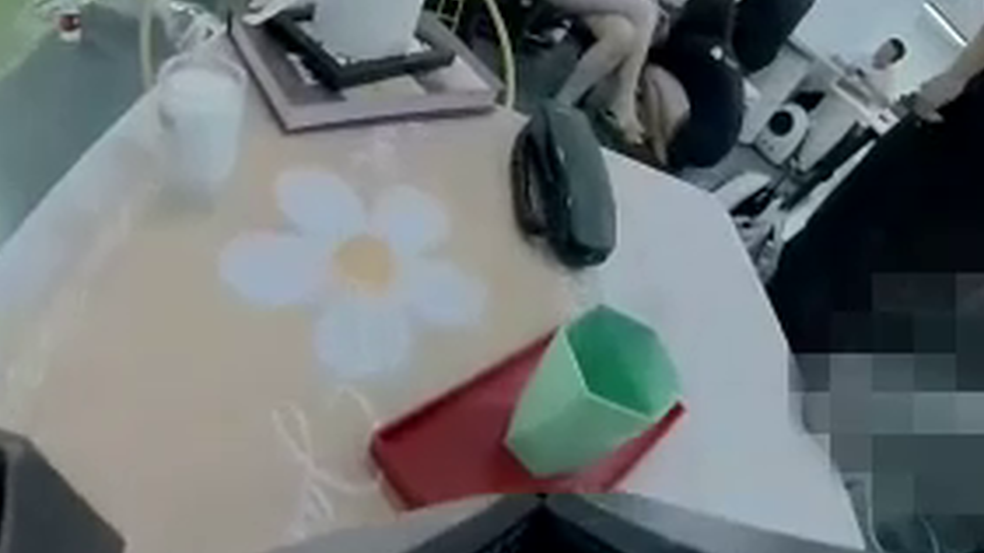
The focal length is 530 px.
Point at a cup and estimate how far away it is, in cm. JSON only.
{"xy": [604, 411], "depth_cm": 24.3}
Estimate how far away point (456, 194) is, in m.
0.440
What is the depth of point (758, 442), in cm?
38.5
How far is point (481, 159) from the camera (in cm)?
49.3
